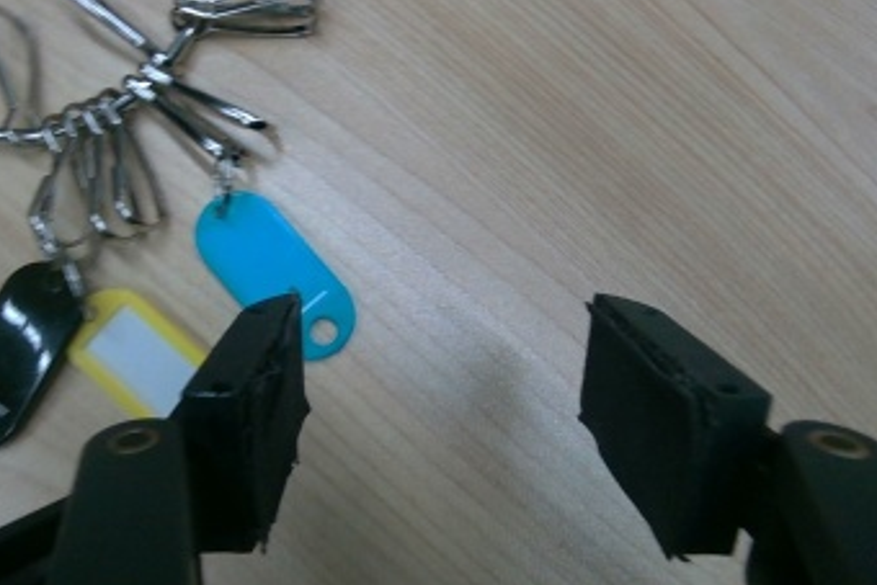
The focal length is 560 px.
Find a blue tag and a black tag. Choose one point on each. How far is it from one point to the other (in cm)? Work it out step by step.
Blue tag: at (259, 256), depth ≈ 13.9 cm
Black tag: at (9, 364), depth ≈ 12.8 cm
Gap across the image ≈ 6.1 cm
Depth gap = 13.9 - 12.8 = 1.1 cm
Distance = √(gap across the image² + depth gap²) = √(6.1² + 1.1²) = 6.2 cm
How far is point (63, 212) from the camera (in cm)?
14.0
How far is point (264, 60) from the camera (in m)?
0.150
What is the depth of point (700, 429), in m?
0.068
